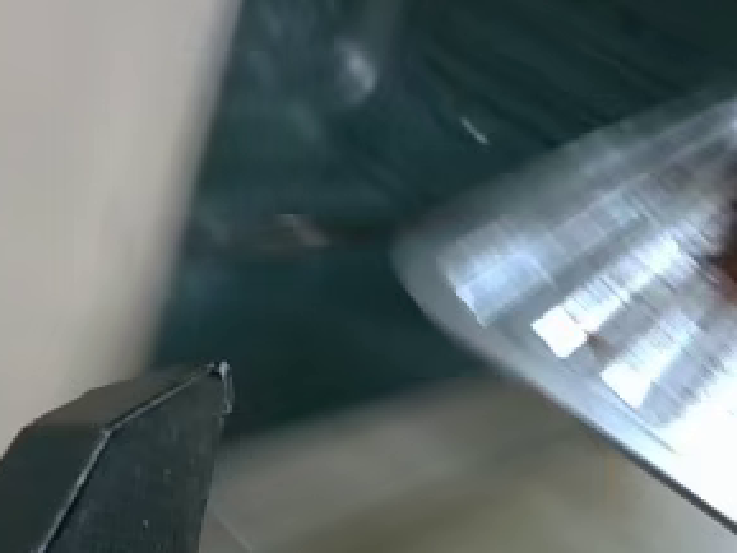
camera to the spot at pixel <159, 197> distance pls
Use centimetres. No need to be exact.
about 17 cm
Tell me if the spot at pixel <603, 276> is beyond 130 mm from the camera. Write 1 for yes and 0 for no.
1
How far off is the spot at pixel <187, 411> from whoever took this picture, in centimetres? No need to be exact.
about 10 cm
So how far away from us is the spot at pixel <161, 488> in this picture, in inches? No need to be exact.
about 3 in
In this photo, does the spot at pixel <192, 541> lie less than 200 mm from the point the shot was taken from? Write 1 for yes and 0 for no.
1
